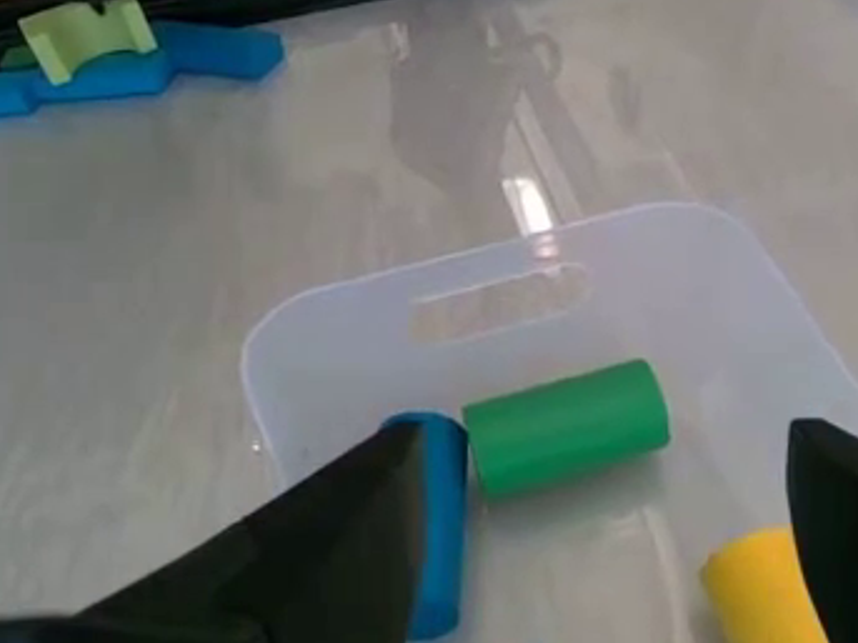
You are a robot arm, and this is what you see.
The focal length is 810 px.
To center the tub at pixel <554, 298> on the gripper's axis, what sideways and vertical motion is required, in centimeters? left by 0.3 / down by 2.0
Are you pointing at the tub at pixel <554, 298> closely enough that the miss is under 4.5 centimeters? Yes
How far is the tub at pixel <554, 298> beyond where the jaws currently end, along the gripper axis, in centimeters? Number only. 13.4
